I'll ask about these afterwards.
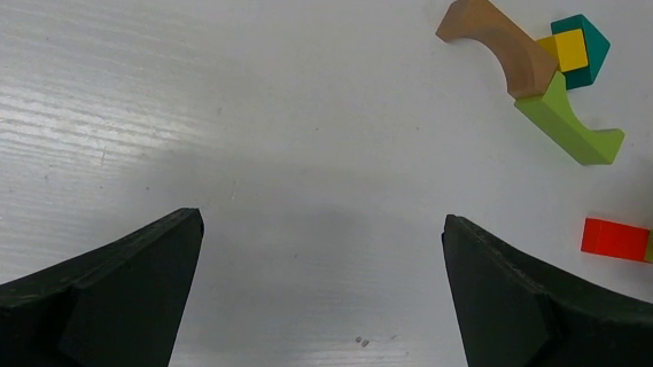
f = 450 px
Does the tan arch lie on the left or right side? Right
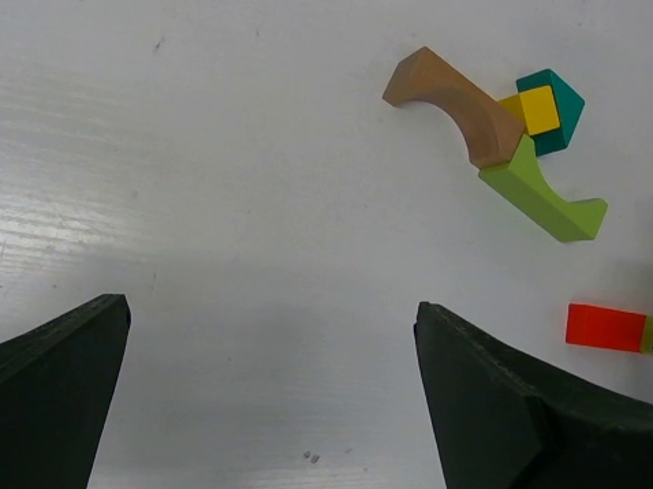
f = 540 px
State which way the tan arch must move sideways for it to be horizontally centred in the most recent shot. Left
